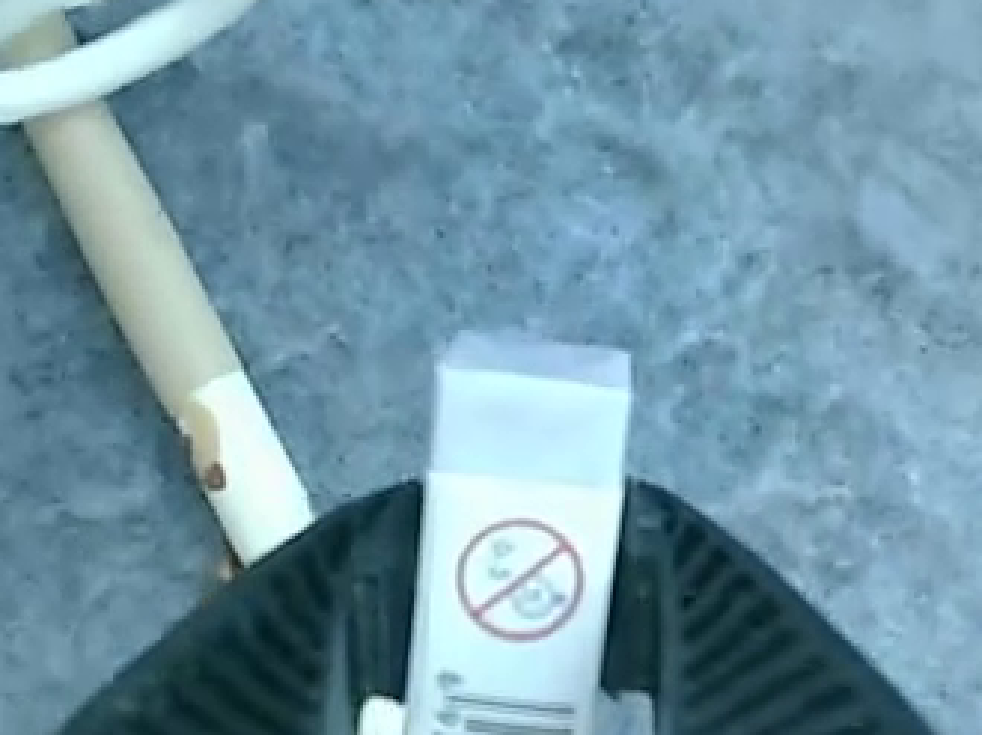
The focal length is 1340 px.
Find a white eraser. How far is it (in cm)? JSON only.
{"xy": [513, 694], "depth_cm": 10.6}
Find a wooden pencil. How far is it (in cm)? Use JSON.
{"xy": [144, 287], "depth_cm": 16.4}
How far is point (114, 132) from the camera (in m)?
0.17
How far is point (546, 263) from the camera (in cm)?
17.1
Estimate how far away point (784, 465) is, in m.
0.17
